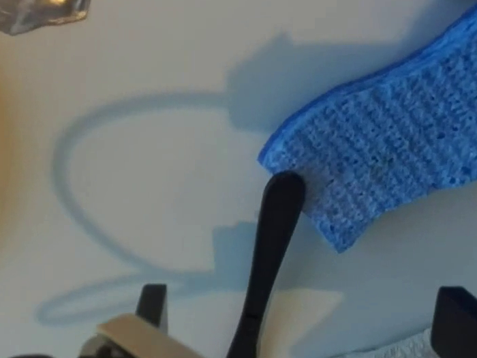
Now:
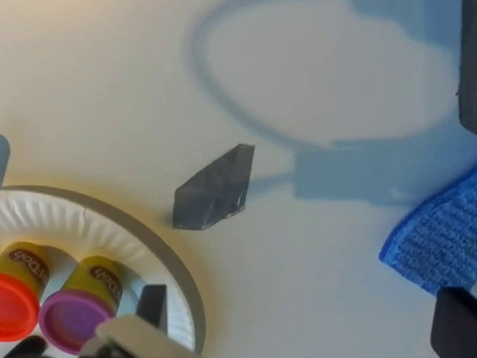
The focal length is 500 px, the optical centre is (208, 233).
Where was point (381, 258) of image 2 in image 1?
[261, 157]
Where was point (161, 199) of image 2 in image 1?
out of view
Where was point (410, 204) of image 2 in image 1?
[319, 90]
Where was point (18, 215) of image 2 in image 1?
out of view
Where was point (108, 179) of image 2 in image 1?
out of view
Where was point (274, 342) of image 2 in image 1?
[87, 253]
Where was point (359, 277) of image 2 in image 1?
[223, 183]
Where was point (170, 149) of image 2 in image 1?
out of view
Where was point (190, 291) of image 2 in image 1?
out of view
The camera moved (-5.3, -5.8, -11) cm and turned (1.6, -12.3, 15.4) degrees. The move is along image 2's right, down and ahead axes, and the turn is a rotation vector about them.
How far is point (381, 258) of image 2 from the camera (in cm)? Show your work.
Same point in image 1: (261, 157)
Lens distortion: small
Without the rotation = (261, 157) rotated by (-1.6, 12.3, -15.4) degrees = (350, 142)
Shift in y = 142 - 258 = -116 px
Pixels from centre = 142 - 233 = -91 px
Depth = (focal length * move down - pixels from centre * move ahead) / shift = (500 * (-5.8) - (-91) * (-11)) / (-116) = (-2900 - 1001) / (-116) = -3901 / (-116) = 33.6 cm
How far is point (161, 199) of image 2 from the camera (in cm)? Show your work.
Same point in image 1: out of view, so can't triangulate
Depth: about 33.6 cm
